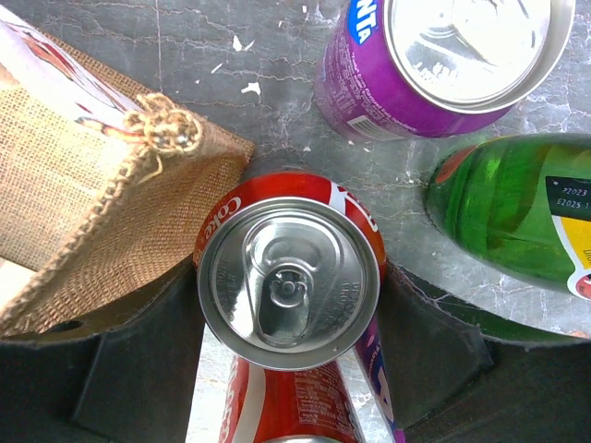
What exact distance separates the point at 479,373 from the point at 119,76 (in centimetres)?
21.5

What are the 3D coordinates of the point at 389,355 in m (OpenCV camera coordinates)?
(0.031, 0.044, 0.118)

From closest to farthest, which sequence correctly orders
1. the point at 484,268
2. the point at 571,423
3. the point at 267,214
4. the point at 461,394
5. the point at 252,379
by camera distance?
the point at 571,423 → the point at 461,394 → the point at 267,214 → the point at 252,379 → the point at 484,268

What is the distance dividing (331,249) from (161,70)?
0.153 metres

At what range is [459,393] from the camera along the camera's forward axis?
6.9cm

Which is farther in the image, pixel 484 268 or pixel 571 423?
pixel 484 268

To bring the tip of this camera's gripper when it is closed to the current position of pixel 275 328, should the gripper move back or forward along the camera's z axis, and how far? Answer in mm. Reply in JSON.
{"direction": "back", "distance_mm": 35}

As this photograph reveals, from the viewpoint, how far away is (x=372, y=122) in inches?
5.31

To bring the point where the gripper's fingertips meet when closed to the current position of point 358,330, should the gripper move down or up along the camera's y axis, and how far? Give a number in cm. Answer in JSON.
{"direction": "down", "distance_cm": 1.8}

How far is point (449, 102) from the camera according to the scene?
104 mm

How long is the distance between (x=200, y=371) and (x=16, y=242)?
0.443ft

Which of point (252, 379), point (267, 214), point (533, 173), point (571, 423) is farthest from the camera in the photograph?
point (252, 379)

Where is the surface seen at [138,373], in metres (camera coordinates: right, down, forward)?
(-0.033, 0.032, 0.076)

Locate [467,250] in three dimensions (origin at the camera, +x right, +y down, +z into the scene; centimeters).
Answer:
(9.0, 1.5, 18.7)

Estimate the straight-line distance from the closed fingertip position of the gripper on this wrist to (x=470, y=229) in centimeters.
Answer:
9.0

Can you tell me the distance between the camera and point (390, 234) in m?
0.226

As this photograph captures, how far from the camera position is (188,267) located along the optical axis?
0.123 meters

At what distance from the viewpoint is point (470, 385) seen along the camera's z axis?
0.212 feet

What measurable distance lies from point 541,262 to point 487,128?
0.377 ft

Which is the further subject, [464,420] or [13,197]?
[13,197]

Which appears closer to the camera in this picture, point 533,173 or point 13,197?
point 533,173

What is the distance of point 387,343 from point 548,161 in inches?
3.60

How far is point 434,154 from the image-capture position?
0.720 ft

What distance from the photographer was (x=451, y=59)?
10.1cm

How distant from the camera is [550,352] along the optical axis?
0.045m

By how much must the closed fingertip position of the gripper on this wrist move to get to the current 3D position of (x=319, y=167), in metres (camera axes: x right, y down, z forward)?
(0.016, -0.050, 0.066)

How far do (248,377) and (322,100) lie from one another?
0.141 metres
